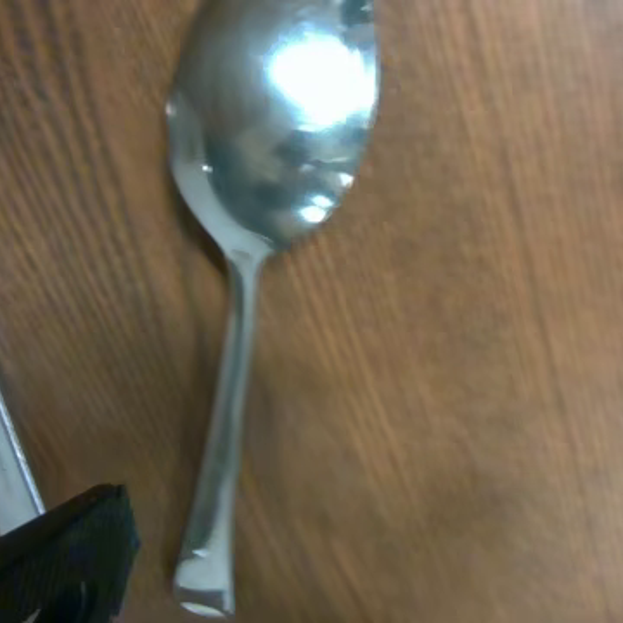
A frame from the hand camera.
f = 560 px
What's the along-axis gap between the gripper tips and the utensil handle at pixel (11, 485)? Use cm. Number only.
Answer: 5.6
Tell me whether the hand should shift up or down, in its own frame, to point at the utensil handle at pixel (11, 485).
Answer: down
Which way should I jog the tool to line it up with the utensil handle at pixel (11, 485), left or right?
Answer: left
